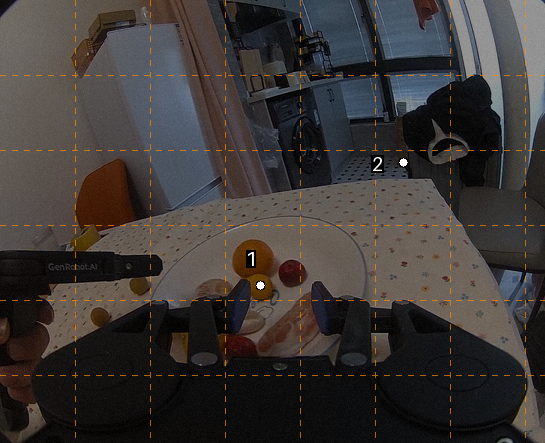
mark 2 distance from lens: 209 centimetres
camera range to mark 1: 23 centimetres
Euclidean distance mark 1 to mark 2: 228 centimetres
